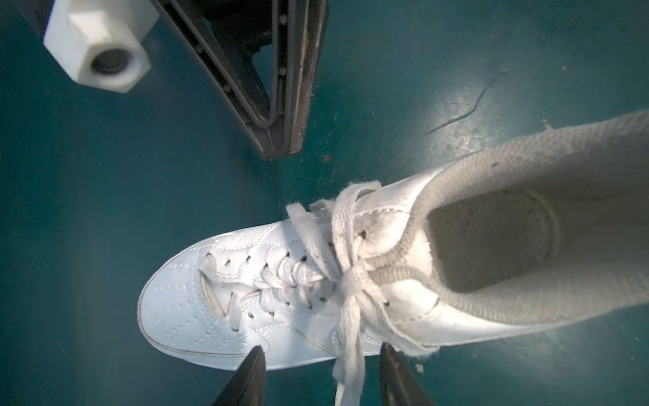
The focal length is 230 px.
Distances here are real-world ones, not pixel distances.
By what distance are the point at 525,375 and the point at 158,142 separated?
1.184 feet

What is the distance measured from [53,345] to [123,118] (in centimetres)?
22.7

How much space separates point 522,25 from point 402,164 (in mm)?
139

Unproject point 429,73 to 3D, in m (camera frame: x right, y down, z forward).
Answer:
(0.091, -0.111, 0.189)

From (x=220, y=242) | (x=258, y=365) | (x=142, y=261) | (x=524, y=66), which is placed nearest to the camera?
(x=258, y=365)

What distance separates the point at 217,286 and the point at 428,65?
22.6 centimetres

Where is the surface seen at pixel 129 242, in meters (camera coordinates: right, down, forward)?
(-0.190, 0.024, 0.225)

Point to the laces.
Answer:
(351,281)

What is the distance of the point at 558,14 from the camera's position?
0.580ft

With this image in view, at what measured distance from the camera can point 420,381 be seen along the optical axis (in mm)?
168

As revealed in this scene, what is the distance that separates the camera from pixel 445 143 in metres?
0.182

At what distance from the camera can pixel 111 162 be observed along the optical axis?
0.238 metres

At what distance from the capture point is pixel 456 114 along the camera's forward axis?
182 mm

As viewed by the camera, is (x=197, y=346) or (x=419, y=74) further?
(x=419, y=74)

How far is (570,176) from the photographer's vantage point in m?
0.093

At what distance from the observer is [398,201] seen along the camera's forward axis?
0.286 ft

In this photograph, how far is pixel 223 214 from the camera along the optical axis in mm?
210

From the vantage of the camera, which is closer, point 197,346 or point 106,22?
point 106,22
